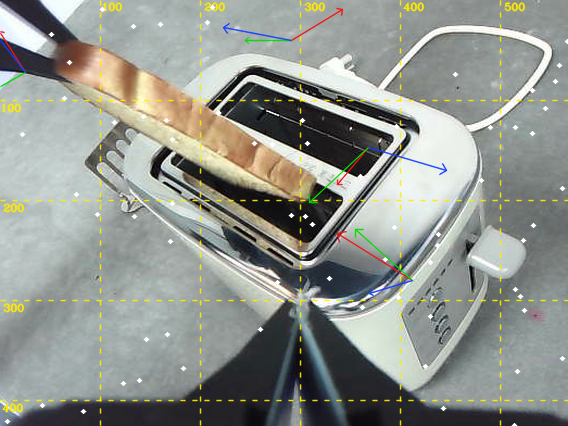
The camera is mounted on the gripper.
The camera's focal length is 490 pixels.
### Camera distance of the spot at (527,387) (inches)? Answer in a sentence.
The image puts the spot at (527,387) at a depth of 14.3 inches.

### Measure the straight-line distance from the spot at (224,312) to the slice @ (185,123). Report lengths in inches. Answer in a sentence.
Taking depth into account, the spot at (224,312) and the slice @ (185,123) are 12.0 inches apart.

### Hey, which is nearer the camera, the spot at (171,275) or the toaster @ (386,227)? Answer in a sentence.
Between the spot at (171,275) and the toaster @ (386,227), the one more in the foreground is the toaster @ (386,227).

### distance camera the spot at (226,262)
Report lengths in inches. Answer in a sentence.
The range from the camera to the spot at (226,262) is 11.7 inches.

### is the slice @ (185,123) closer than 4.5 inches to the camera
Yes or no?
no

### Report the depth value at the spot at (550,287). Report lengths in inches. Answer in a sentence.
Measured from the camera, the spot at (550,287) is 15.6 inches away.

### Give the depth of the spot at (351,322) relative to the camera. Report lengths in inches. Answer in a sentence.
The distance from the camera to the spot at (351,322) comes out to 10.4 inches.

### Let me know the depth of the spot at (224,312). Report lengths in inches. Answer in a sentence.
The depth of the spot at (224,312) is 19.5 inches.

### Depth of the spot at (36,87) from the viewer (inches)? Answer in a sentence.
The spot at (36,87) appears at a camera distance of 34.8 inches.

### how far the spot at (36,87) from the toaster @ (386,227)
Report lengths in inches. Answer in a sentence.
Between the spot at (36,87) and the toaster @ (386,227), the distance is 32.3 inches.

